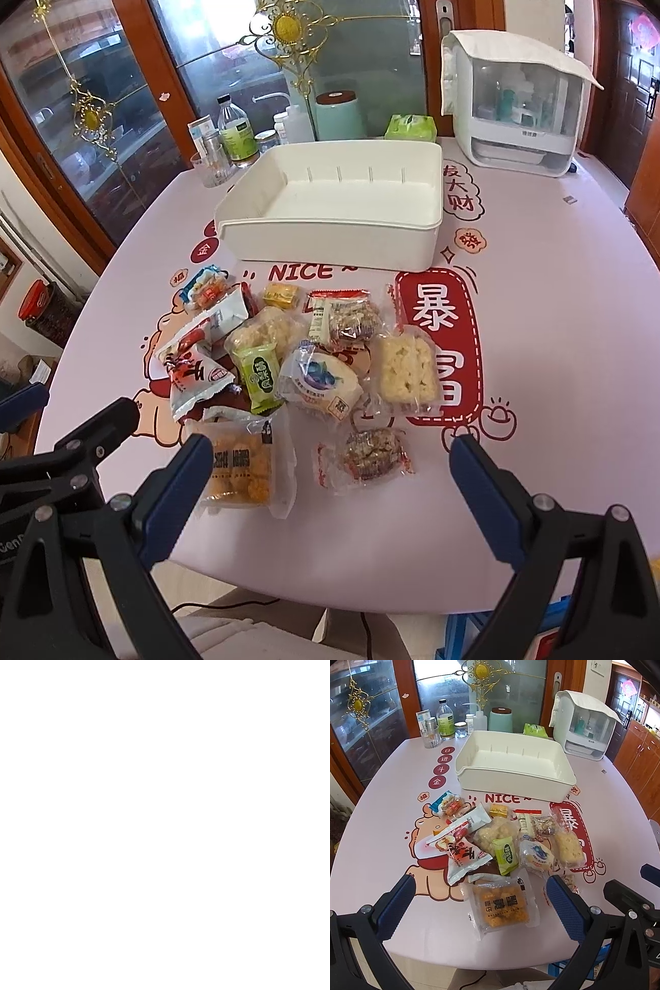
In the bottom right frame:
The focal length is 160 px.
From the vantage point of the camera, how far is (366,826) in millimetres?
341

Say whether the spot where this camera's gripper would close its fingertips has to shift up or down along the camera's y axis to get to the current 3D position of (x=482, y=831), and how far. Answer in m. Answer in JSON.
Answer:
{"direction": "up", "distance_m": 0.027}

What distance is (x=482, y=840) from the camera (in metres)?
0.315

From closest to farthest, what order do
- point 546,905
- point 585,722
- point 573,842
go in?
point 546,905, point 573,842, point 585,722

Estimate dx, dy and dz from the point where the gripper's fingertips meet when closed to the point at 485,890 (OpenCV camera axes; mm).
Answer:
(-1, 68, 115)

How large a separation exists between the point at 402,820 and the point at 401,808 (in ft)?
0.160

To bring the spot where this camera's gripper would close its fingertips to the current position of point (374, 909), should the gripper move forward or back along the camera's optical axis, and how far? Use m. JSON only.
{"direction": "back", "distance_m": 0.073}

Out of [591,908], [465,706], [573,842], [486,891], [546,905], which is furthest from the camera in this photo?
[465,706]

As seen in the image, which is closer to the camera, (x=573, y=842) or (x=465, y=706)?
(x=573, y=842)

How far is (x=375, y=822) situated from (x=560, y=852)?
1.588ft

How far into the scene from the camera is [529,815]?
366 mm

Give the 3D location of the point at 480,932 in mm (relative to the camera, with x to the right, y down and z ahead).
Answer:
(-20, 175, 212)

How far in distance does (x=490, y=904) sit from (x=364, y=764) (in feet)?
4.501

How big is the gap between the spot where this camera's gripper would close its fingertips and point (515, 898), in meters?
0.139

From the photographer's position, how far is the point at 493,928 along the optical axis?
0.691 feet

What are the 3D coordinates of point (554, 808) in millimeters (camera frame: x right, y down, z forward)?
(162, -44, 404)

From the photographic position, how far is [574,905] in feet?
0.233

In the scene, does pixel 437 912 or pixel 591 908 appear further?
pixel 437 912

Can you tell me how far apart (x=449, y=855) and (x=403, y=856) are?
14.0 centimetres

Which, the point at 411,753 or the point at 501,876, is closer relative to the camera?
the point at 501,876

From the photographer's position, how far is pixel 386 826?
0.345 m

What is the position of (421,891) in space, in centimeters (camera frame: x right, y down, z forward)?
(-14.3, 13.1, 26.5)

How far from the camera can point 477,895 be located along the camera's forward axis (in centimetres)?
24.0

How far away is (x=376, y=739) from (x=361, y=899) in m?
1.354

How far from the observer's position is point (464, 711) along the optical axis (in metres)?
0.594

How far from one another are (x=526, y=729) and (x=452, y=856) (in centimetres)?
62.6

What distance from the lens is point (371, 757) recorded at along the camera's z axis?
93.2 cm
